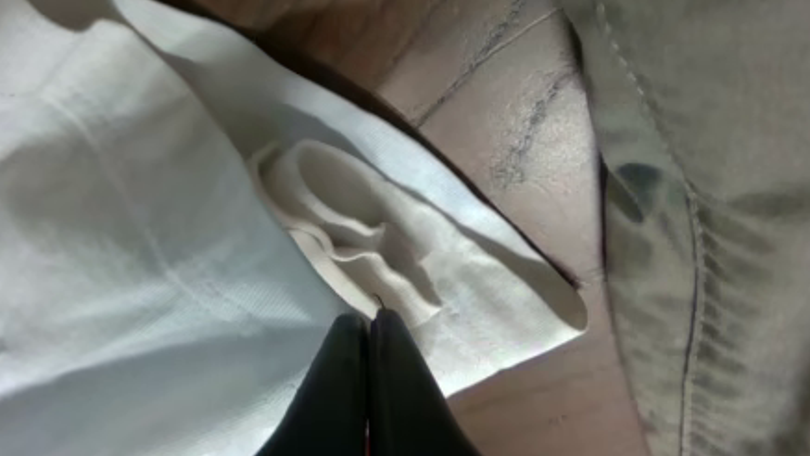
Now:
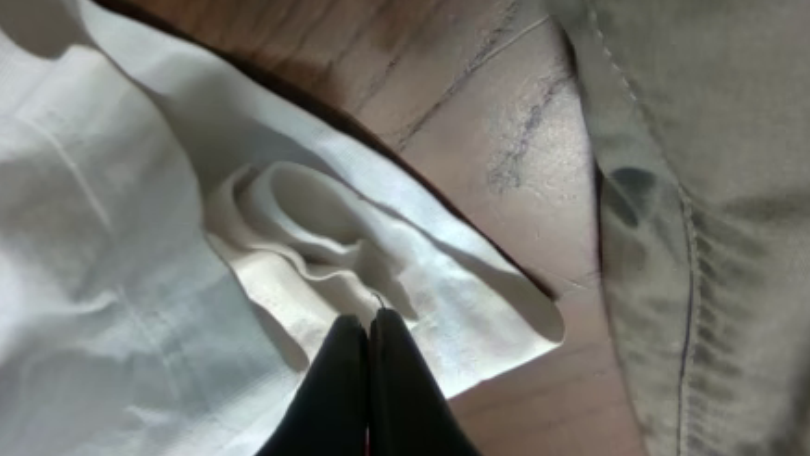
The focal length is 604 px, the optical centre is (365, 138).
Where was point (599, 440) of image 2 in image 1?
[601, 437]
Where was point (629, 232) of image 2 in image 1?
[634, 228]
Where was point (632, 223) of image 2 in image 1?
[638, 219]
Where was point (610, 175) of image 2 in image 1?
[616, 170]
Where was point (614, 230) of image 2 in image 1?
[619, 227]
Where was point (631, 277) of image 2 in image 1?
[635, 273]
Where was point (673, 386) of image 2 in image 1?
[677, 383]
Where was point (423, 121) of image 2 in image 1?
[427, 115]
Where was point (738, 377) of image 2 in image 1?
[743, 374]
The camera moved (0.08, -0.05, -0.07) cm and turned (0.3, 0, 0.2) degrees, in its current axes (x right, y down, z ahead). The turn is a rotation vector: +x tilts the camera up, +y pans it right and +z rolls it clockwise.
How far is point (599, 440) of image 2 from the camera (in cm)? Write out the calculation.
In image 1: (601, 437)
Lens distortion: small
Without the rotation = (601, 437) rotated by (-0.3, 0, -0.2) degrees = (603, 440)
Disparity in x = 603 − 599 = 4 px, too small to triangulate
Depth by eye ≈ 18.8 cm
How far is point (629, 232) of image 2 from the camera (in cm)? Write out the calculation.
In image 1: (634, 228)
Lens distortion: small
Without the rotation = (634, 228) rotated by (-0.3, 0, -0.2) degrees = (635, 230)
Disparity in x = 635 − 629 = 6 px, too small to triangulate
Depth by eye ≈ 11.8 cm
